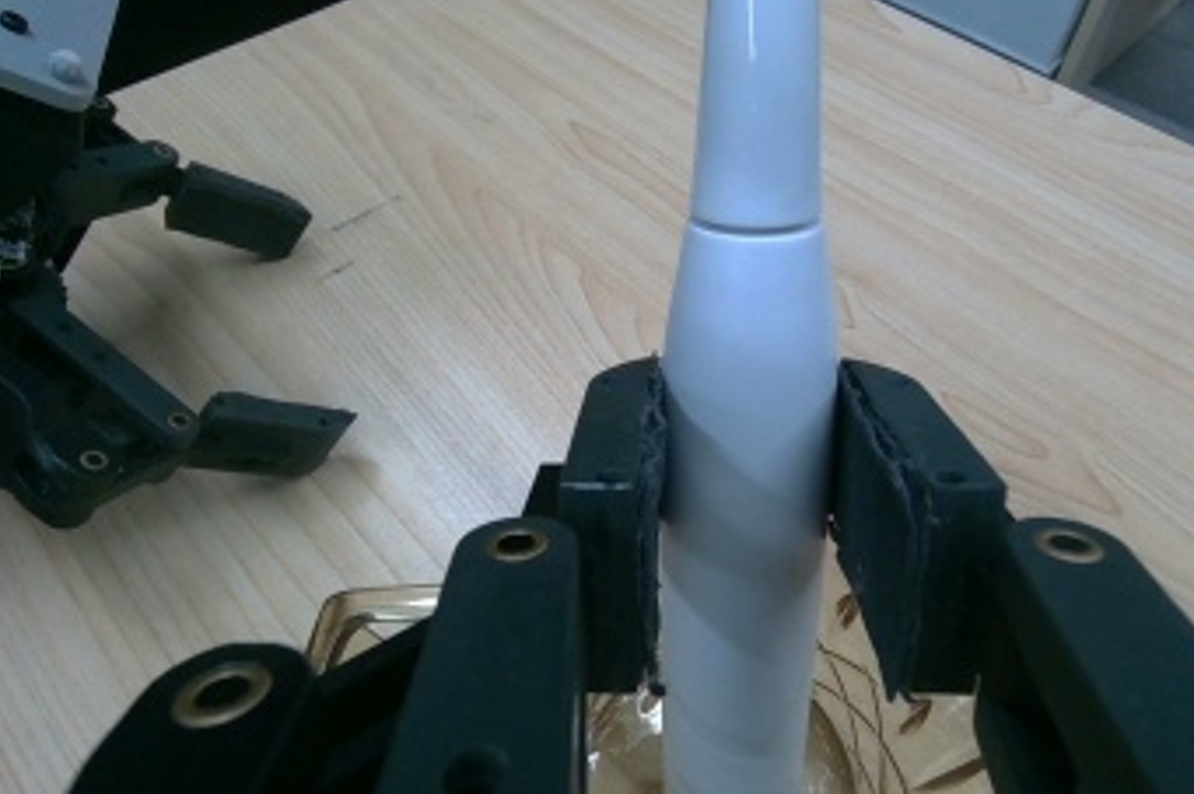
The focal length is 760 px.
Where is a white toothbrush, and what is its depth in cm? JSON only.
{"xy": [747, 390], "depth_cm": 9.0}
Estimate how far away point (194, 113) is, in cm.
32.3
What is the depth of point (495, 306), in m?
0.262
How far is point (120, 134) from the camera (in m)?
0.236
